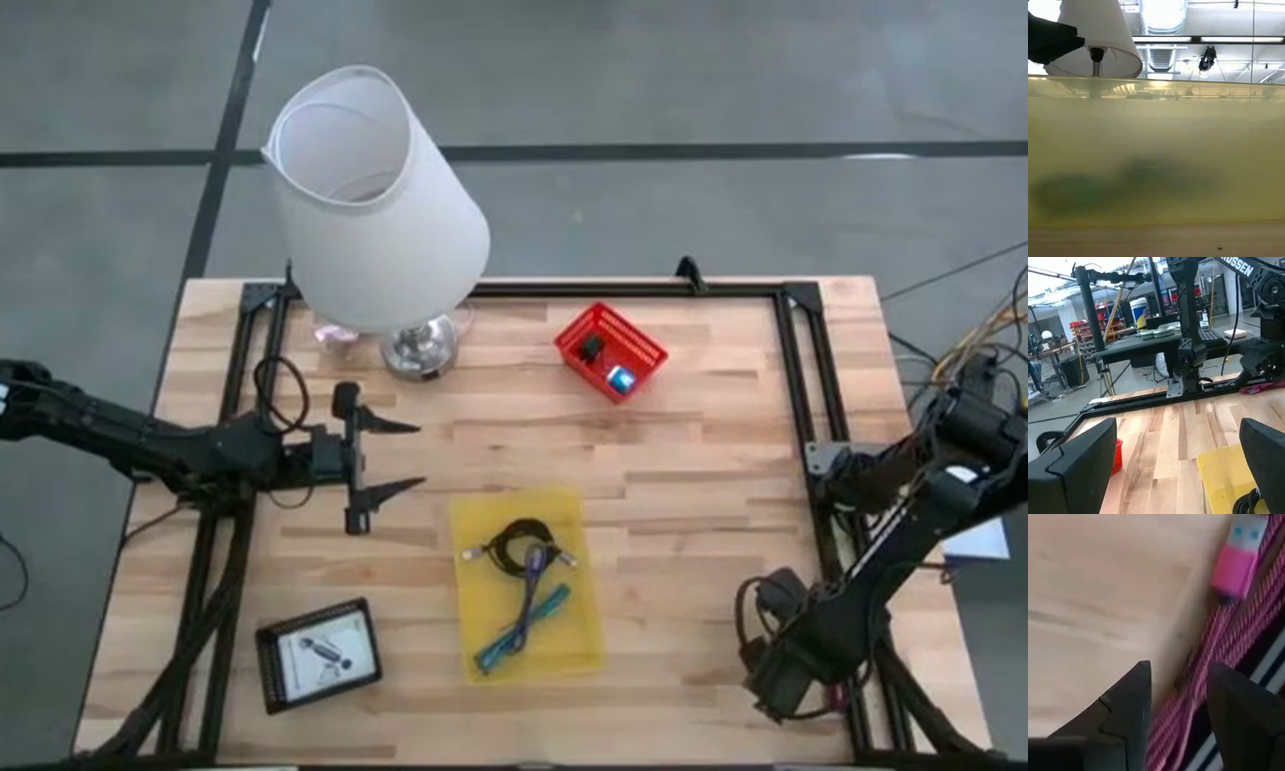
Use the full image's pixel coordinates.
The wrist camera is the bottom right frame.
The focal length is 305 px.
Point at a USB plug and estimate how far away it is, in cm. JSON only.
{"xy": [1238, 558], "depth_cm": 11.6}
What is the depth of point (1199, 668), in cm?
14.0
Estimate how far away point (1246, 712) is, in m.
0.07
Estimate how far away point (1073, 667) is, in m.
0.12
